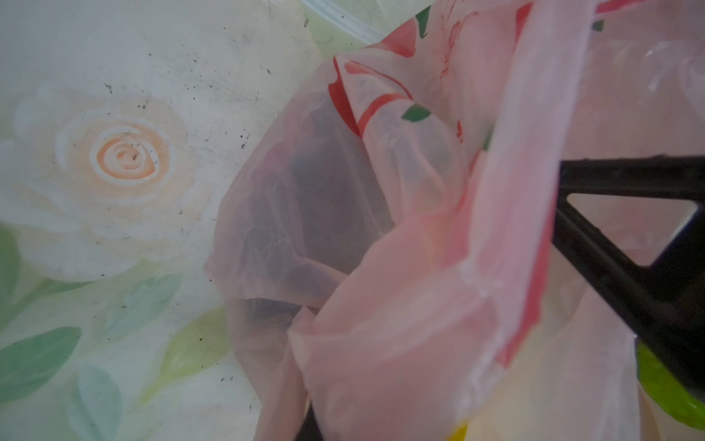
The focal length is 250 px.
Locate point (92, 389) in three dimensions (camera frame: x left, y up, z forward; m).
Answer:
(0.121, -0.080, 0.119)

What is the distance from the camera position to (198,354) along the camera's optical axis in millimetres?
136

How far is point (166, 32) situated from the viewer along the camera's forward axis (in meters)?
0.16

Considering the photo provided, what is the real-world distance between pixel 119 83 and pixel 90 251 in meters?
0.09

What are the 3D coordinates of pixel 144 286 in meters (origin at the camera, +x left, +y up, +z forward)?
(0.107, -0.037, 0.132)

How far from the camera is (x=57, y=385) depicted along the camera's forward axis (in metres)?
0.12

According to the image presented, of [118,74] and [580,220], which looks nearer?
[580,220]

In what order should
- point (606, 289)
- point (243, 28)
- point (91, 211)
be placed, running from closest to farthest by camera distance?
point (606, 289) → point (91, 211) → point (243, 28)

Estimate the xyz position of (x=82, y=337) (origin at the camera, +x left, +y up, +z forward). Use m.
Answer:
(0.128, -0.057, 0.121)

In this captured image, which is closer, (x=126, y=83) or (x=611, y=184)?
(x=611, y=184)

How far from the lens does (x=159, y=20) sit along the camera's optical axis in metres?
0.16

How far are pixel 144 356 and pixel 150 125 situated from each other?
0.12m

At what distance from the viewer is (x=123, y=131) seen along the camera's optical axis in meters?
0.14

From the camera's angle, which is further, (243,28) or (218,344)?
(243,28)

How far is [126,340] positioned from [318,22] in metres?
0.23

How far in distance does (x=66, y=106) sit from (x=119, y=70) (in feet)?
0.11

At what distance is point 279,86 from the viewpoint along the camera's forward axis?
0.18 metres

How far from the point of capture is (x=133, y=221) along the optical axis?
0.442 feet

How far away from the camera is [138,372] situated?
126 millimetres

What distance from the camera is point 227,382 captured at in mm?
138

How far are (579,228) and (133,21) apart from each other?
0.24 metres

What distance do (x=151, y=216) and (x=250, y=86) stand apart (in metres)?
0.10

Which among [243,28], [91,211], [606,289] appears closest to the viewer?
[606,289]
